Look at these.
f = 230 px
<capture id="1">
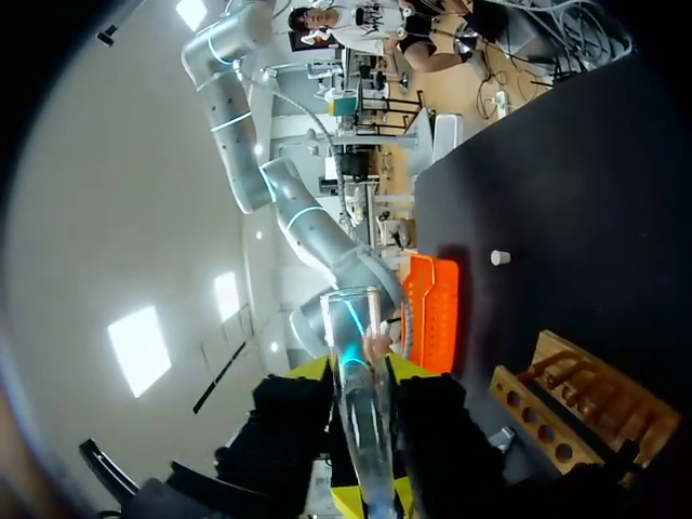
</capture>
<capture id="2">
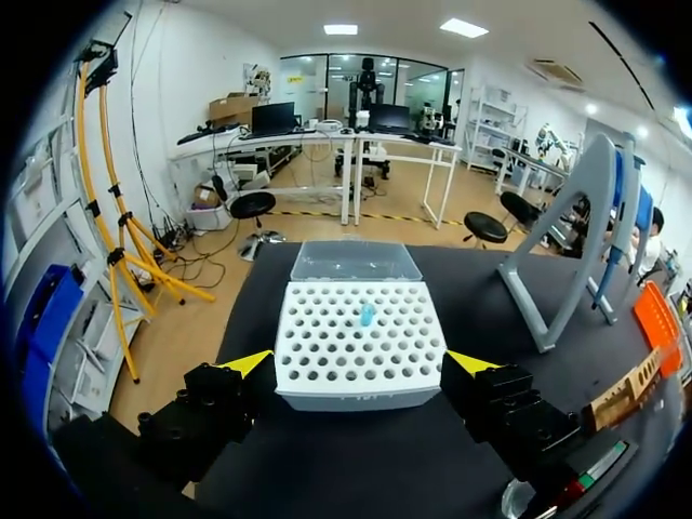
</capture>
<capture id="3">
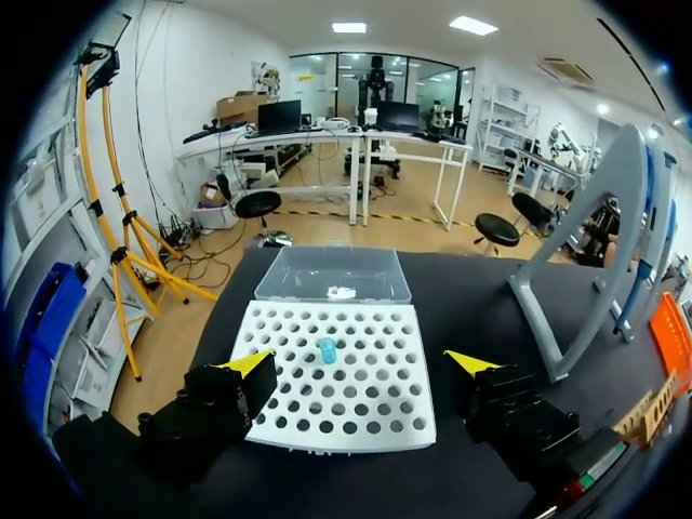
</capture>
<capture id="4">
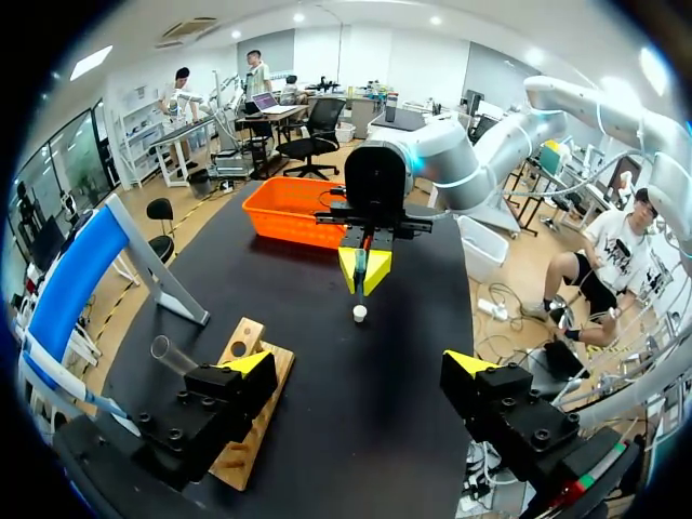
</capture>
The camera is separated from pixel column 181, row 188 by 7.3 feet.
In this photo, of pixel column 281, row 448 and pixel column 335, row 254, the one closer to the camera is pixel column 281, row 448.
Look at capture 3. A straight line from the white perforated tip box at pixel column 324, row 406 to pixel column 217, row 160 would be 9.2 feet long.
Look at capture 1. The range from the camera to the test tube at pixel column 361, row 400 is 0.3 feet.
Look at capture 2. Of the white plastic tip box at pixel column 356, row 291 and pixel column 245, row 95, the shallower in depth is the white plastic tip box at pixel column 356, row 291.
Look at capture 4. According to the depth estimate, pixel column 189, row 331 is 1.1 feet from the camera.
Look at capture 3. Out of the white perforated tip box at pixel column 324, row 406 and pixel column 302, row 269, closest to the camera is the white perforated tip box at pixel column 324, row 406.
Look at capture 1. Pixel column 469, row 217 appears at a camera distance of 1.3 feet.
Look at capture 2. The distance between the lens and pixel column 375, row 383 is 0.5 feet.
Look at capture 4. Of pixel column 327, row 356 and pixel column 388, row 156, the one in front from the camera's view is pixel column 388, row 156.
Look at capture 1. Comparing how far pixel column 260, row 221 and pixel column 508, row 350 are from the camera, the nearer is pixel column 508, row 350.
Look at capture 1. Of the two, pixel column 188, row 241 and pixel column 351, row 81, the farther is pixel column 351, row 81.
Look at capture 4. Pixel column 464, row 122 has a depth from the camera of 10.3 feet.
